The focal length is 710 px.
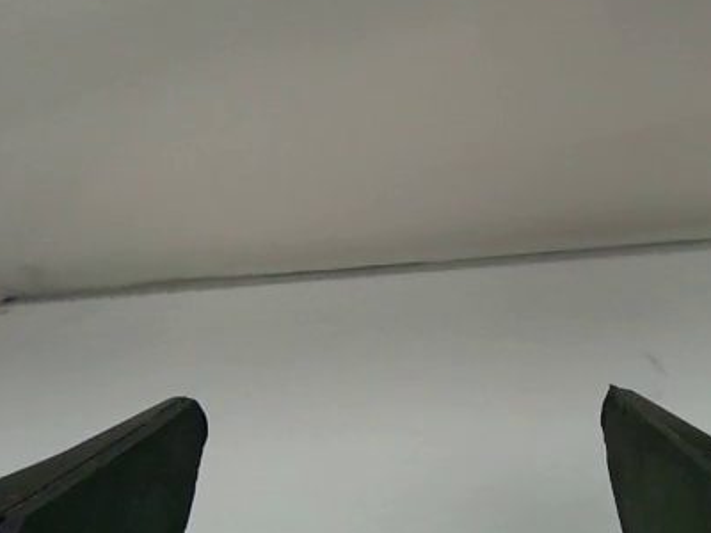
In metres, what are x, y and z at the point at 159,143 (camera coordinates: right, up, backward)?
(-0.182, 0.114, -0.688)

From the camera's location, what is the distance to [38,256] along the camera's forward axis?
2.906 feet

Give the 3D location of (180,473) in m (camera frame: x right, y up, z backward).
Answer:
(-0.034, -0.040, -0.138)

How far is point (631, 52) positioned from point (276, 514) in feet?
1.394

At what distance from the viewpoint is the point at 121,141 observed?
27.60 inches

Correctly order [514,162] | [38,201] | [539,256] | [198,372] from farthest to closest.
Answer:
[38,201], [198,372], [539,256], [514,162]

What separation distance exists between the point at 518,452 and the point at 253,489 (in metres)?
0.212

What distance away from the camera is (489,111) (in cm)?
55.7

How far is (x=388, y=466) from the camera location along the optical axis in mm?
519

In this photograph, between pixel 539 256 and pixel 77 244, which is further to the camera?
pixel 77 244

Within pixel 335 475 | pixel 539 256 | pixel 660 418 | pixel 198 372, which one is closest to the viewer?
pixel 660 418

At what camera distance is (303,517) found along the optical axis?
1.687ft

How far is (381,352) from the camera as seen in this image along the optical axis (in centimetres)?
61.2

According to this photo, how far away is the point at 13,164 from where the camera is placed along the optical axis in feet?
2.534

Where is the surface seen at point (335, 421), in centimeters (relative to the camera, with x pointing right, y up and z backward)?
(-1.6, -12.7, -57.2)

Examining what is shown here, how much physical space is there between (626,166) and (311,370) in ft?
1.046

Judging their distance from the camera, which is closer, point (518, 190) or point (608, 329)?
point (608, 329)

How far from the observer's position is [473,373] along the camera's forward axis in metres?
0.553

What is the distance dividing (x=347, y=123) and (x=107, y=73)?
0.713 ft

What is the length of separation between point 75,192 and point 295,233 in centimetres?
24.3

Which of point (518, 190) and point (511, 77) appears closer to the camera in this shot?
point (511, 77)

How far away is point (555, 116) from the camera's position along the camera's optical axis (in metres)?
0.543

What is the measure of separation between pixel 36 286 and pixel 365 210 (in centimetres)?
49.5
